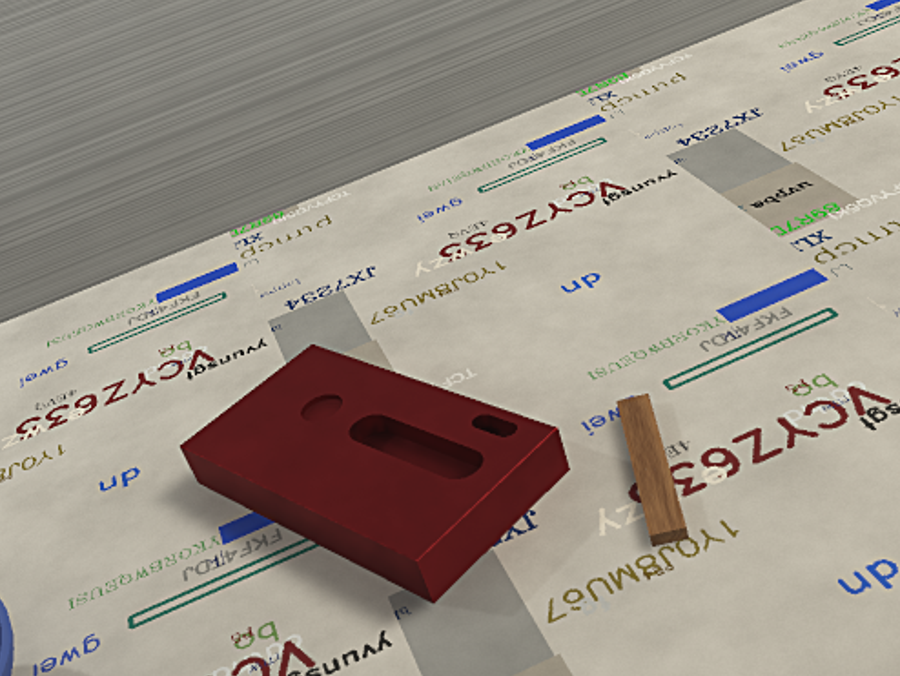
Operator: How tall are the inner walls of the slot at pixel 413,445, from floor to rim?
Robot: 12 millimetres
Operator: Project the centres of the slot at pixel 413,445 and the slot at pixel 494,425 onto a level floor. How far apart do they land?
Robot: 41 millimetres
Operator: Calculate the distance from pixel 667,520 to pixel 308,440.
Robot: 195 millimetres
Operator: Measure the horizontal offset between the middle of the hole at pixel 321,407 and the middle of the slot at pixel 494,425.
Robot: 106 millimetres
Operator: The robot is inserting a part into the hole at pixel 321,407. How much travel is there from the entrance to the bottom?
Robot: 3 millimetres
